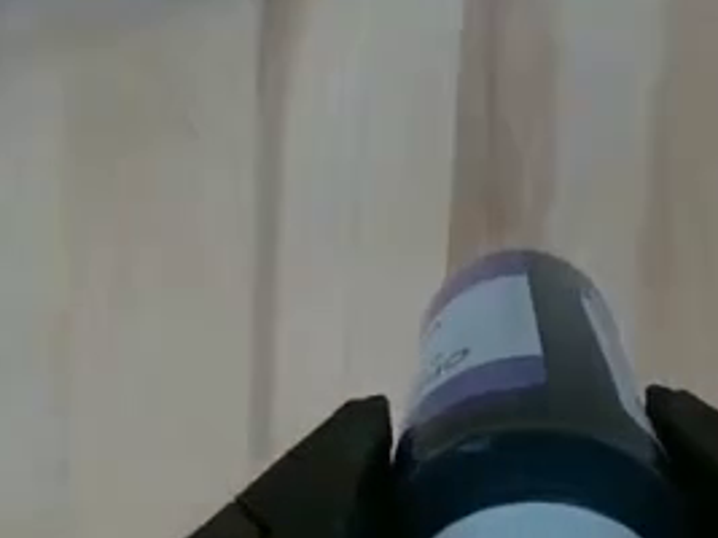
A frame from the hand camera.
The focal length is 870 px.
How far from the camera would you say the dark food coloring bottle located at (520, 377) is? roughly 3.6 in
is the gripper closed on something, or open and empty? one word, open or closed Closed
Estimate depth: pixel (579, 367). roughly 3.7 in
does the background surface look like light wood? Yes, it's a pale surface with wood-like grain and darker streaks.
Which of these is closer to the viewer: pixel (681, 305) or pixel (665, 458)? pixel (665, 458)
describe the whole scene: A small dark bottle or container with a purple and white label sits between two black gripper fingers at the bottom right. Behind it is a pale wood-grain surface with some darker vertical streaks. The image is blurry and nothing else is visible on the surface.
For this image, determine the depth of pixel (584, 20). roughly 7.6 in
